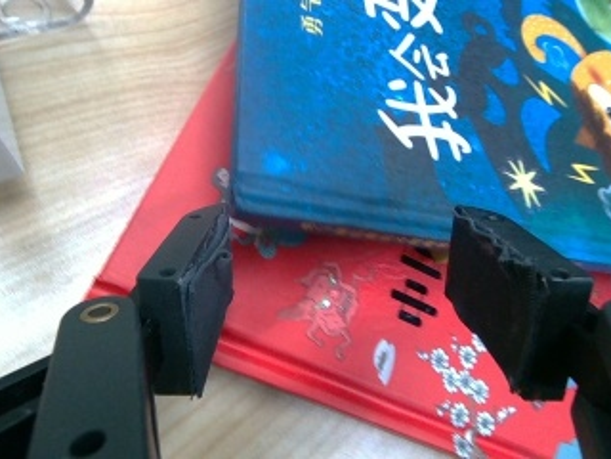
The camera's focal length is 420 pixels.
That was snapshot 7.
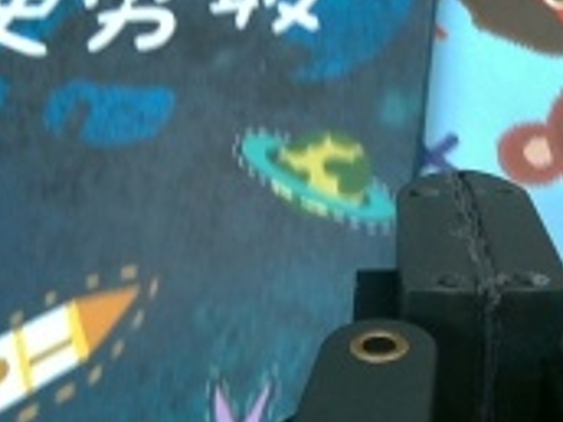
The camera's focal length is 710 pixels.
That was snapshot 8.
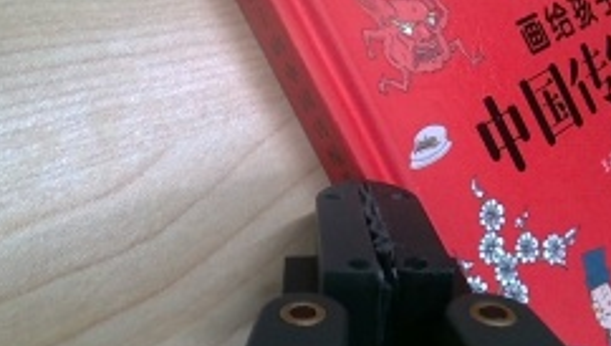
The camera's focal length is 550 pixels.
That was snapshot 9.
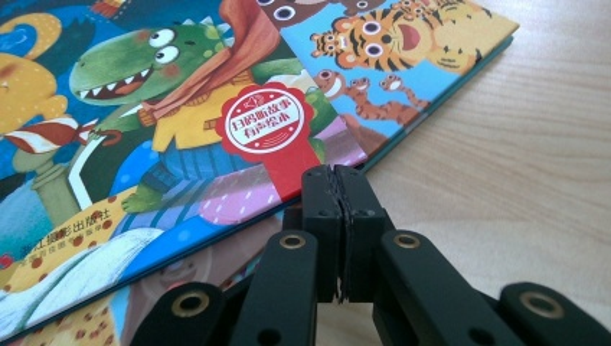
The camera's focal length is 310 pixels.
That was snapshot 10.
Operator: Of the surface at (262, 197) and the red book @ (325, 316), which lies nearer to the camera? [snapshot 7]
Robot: The surface at (262, 197), I think.
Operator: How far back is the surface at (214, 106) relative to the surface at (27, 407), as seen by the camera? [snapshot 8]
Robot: About 1.4 inches.
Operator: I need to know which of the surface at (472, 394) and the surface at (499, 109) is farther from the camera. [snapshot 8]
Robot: The surface at (499, 109) is further.
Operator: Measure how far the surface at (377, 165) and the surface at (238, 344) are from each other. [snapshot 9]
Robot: Roughly 1.6 inches in a straight line.
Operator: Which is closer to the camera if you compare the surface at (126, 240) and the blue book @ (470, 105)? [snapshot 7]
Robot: Going with the surface at (126, 240).
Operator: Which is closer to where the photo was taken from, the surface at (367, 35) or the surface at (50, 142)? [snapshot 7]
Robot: The surface at (50, 142).
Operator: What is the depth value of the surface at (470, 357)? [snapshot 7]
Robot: 5.5 inches, roughly.
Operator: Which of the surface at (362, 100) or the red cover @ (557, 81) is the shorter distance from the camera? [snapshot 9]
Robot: Looks like the surface at (362, 100).
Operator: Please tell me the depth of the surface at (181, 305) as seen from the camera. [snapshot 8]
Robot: 3.9 inches from the camera.
